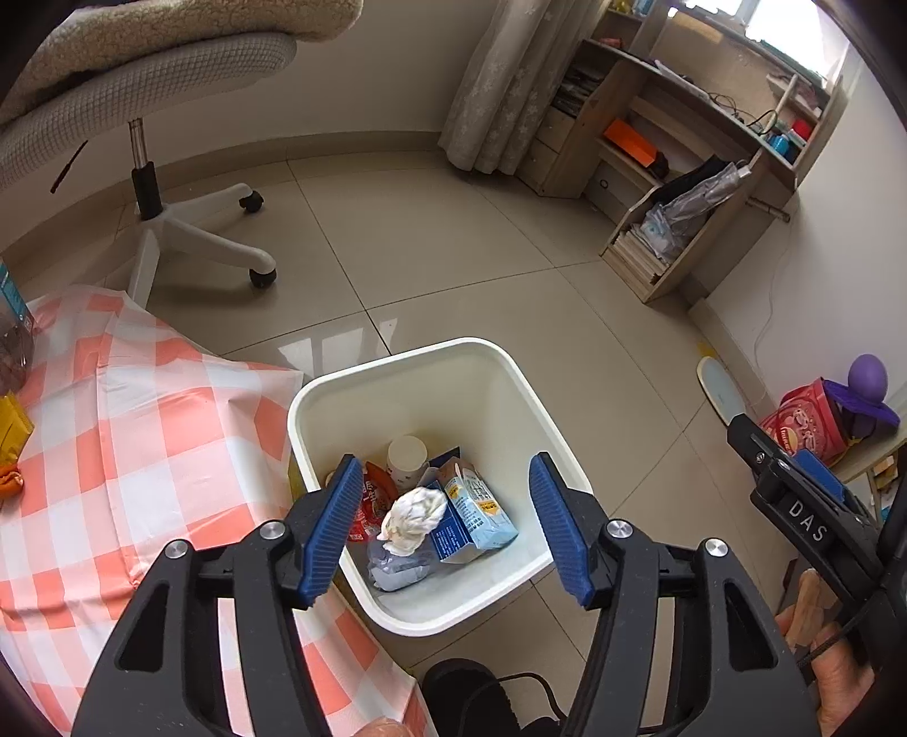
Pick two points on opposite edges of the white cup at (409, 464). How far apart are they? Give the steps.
True span ≈ 5.3 cm
Edges: (386, 464), (427, 464)
Span in the image = 427 - 386 = 41 px
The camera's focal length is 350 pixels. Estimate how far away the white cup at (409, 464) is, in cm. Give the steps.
Distance = focal length · true span / span in the image = 350 · 5.3 / 41 = 45.2 cm
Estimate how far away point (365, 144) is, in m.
1.050
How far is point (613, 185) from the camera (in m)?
1.295
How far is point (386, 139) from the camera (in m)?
1.072
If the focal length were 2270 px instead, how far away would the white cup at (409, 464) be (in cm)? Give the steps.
Distance = focal length · true span / span in the image = 2270 · 5.3 / 41 = 293.4 cm
